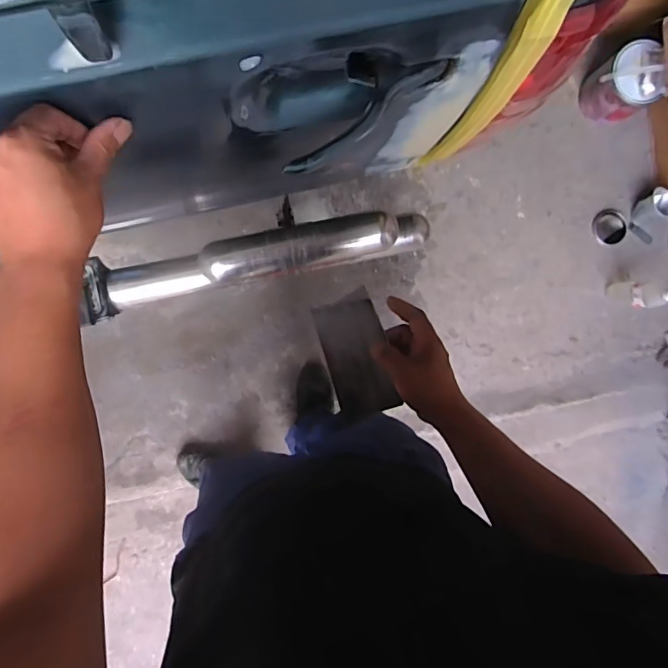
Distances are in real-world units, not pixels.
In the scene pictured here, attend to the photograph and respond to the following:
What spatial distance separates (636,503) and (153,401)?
1.523 meters

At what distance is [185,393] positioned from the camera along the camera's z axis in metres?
1.322

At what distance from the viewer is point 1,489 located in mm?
263

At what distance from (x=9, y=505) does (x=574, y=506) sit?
44.4 centimetres

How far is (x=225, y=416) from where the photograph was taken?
134.4 centimetres

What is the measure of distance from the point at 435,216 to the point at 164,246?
76.0 centimetres

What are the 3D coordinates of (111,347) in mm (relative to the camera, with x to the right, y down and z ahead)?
(-590, 35, 1285)

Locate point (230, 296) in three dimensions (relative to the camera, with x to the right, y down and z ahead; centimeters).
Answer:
(-27.7, -9.9, 129.6)

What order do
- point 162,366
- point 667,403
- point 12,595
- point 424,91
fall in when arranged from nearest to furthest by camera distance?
point 12,595
point 424,91
point 162,366
point 667,403

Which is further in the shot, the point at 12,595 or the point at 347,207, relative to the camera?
the point at 347,207

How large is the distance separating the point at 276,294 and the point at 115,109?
0.977 m

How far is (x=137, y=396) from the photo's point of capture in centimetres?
130.2

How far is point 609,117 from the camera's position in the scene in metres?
1.336

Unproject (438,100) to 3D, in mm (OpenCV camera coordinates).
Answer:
(93, -206, 430)

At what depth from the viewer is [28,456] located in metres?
0.271

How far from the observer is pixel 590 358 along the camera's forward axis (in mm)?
1411

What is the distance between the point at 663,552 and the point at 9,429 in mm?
2008

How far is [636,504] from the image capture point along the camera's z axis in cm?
155.7

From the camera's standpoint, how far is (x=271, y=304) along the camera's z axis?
131.7 centimetres

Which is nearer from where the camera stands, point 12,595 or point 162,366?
point 12,595

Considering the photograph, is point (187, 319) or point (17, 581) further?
point (187, 319)

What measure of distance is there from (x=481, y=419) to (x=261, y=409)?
905mm

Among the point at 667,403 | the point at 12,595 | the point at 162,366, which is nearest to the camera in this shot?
the point at 12,595
